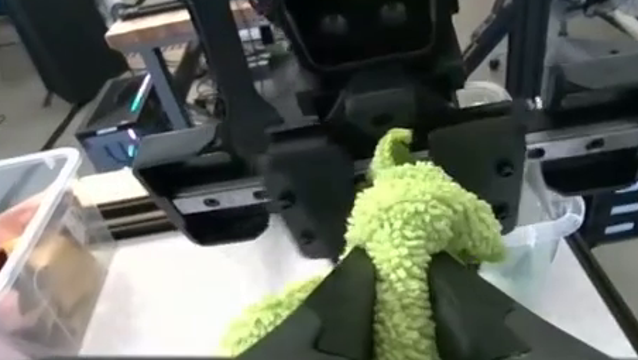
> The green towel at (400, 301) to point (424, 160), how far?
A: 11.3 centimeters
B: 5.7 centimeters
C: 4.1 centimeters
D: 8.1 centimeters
D
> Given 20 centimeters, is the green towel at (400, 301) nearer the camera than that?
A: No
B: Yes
B
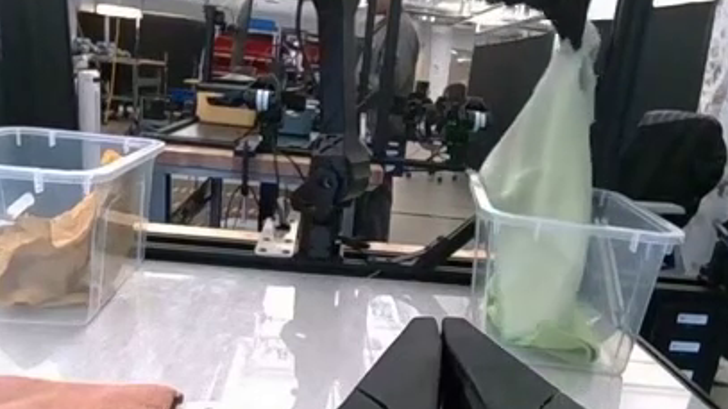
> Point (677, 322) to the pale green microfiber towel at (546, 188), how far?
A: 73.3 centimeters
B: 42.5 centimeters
B
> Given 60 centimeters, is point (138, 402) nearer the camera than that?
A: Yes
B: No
A
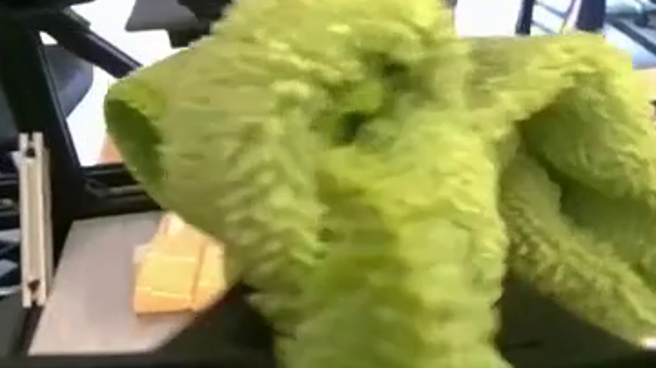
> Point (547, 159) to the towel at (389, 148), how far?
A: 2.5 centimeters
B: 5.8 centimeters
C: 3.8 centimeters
C
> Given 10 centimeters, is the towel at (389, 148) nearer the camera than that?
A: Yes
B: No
A
